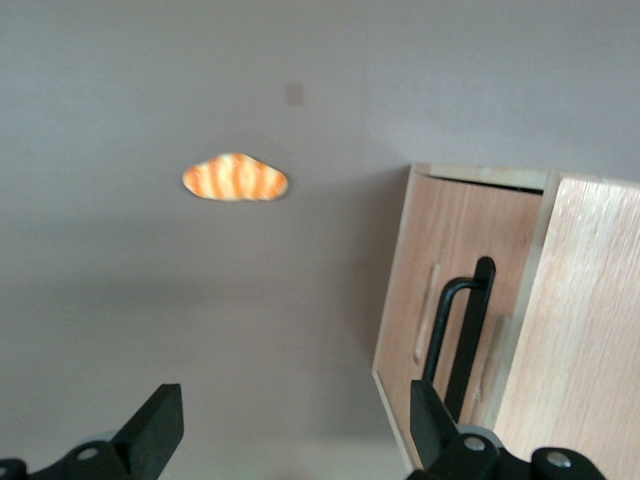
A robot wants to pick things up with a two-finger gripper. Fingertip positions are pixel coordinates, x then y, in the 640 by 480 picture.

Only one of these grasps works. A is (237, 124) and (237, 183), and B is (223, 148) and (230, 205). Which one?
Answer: B

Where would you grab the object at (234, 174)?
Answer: [[236, 147], [237, 206]]

